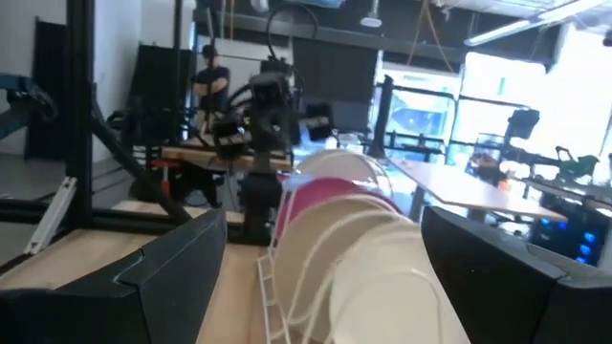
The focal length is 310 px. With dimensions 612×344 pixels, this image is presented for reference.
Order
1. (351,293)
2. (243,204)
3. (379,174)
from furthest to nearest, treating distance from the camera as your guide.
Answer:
(243,204), (379,174), (351,293)

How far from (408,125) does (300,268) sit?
14.298 feet

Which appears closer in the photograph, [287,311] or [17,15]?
[287,311]

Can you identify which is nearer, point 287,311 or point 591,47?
point 287,311

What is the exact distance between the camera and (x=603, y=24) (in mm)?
3642

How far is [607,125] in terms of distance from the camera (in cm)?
346.6

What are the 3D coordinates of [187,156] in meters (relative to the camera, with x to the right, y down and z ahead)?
(-0.695, -0.078, 1.852)

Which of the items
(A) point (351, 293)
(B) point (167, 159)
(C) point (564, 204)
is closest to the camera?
(A) point (351, 293)

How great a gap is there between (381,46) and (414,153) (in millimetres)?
1590

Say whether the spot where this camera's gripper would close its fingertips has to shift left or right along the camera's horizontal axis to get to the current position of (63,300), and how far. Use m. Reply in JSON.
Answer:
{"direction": "left", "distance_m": 0.044}

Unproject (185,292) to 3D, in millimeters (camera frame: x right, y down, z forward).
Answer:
(-30, 31, 77)

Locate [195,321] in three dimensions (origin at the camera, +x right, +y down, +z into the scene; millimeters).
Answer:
(-29, 41, 83)

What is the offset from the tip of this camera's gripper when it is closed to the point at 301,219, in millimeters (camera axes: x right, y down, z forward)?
(-13, 48, 304)

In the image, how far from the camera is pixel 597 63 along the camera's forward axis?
364.1 centimetres

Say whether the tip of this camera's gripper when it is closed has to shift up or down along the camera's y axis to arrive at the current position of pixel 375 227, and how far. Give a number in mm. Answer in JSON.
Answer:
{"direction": "down", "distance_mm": 53}

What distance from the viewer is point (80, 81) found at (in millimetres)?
573

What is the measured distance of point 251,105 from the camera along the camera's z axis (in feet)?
1.55

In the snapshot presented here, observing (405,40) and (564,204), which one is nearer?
(564,204)

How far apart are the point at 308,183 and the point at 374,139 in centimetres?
327.8

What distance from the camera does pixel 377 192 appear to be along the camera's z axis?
492 millimetres

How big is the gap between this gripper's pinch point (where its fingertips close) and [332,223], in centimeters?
30.6

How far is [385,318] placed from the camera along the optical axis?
1.193 ft

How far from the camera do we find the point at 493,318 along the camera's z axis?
0.07 m

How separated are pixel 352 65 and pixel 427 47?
109.1 centimetres

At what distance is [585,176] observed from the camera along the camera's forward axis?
301.1 centimetres

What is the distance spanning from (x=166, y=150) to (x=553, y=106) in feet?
15.19

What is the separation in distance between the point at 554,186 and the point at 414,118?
1920 millimetres
